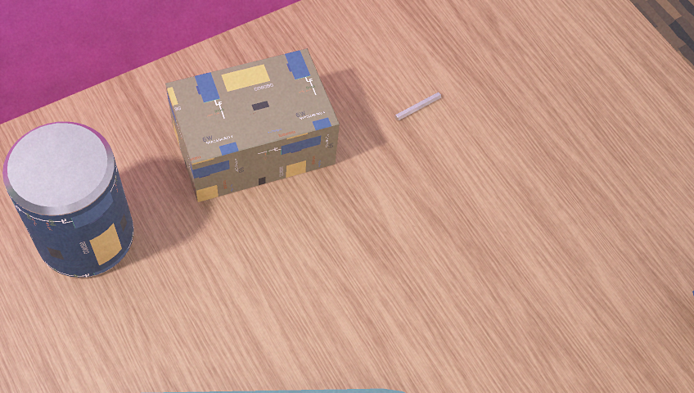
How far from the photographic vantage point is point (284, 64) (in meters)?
0.74

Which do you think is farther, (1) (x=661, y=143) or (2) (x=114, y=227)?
(1) (x=661, y=143)

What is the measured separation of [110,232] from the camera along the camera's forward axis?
66.7cm

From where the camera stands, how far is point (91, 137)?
63.9cm

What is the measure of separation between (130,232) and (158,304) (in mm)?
59

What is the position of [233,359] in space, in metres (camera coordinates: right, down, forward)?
(-0.084, 0.120, 0.683)

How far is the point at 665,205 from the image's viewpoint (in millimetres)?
773

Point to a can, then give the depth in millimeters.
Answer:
(69,198), 615 millimeters

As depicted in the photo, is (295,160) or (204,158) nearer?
(204,158)

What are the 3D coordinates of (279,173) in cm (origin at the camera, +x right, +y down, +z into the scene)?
(-5.5, -1.9, 74.9)

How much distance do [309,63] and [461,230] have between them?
0.18m

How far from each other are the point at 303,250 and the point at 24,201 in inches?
8.56

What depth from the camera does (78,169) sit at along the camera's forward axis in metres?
0.63

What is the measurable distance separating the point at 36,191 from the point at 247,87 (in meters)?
0.19

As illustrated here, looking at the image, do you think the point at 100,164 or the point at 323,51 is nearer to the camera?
the point at 100,164

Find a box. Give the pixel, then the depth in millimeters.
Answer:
[253, 124], 710 millimeters

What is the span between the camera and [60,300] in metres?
0.70

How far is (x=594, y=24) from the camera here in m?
0.86

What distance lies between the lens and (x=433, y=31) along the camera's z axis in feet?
2.77
